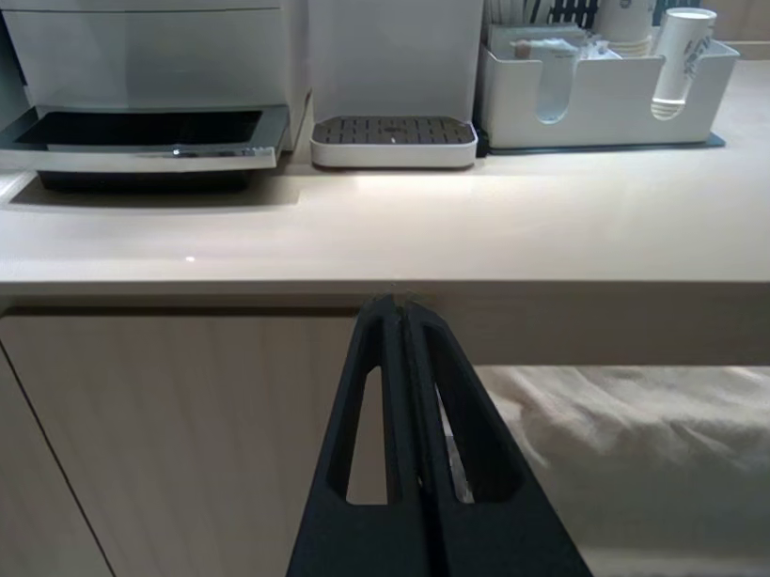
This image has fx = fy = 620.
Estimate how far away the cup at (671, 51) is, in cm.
64.6
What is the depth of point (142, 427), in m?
0.624
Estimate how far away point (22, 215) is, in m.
0.610
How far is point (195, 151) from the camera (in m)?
0.586
